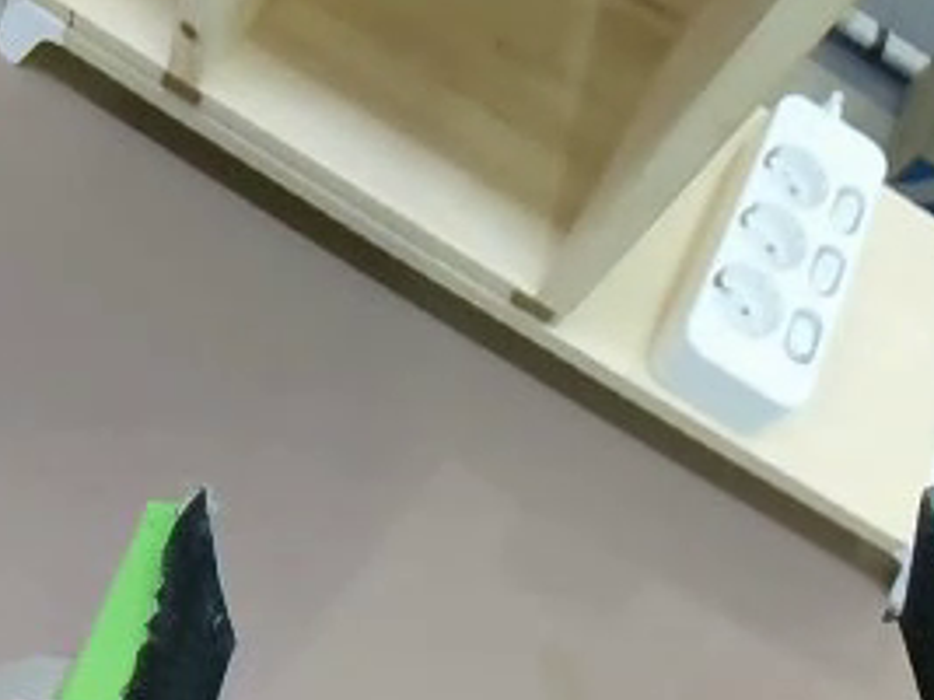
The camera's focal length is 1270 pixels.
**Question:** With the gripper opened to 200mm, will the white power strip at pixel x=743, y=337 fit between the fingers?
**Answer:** Yes.

